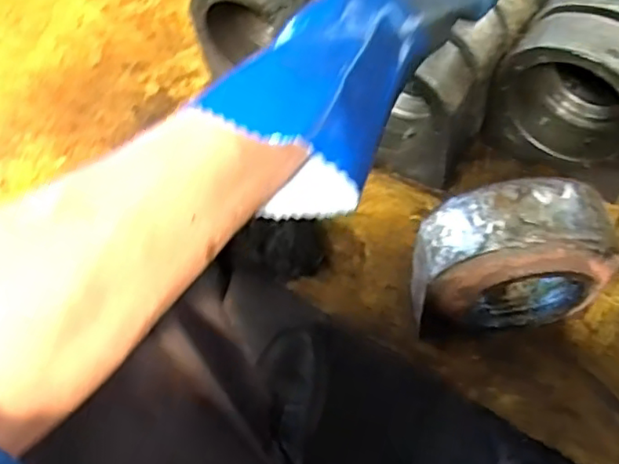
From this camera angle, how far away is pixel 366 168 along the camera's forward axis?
0.942ft

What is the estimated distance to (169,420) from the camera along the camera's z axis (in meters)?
0.390

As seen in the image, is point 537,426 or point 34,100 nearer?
point 537,426

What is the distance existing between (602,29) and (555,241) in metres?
0.339

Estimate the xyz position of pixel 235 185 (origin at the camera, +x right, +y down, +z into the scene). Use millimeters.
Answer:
(-35, -23, 293)

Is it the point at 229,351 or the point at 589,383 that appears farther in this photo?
the point at 589,383

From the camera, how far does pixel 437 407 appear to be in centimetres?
77.5

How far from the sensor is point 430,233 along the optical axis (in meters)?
0.692

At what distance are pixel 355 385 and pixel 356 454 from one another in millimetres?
86

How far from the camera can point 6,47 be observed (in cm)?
126.7

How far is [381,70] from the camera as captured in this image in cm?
30.2

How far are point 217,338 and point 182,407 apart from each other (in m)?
0.050

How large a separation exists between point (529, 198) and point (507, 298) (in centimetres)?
20.1

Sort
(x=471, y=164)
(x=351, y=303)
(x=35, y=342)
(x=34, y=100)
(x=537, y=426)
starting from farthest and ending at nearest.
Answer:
(x=34, y=100)
(x=471, y=164)
(x=351, y=303)
(x=537, y=426)
(x=35, y=342)

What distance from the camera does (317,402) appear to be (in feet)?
2.554

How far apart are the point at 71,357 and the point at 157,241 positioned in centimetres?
6.1

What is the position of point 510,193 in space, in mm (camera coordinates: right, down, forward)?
(218, -41, 645)

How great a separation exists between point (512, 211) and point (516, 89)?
1.126 ft

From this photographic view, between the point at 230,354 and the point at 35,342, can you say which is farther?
the point at 230,354

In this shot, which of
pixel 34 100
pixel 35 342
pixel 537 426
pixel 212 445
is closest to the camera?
pixel 35 342

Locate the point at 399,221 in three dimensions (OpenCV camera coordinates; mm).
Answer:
(141, -16, 933)

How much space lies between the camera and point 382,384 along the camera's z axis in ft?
2.567

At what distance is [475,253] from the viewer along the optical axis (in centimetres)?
63.0
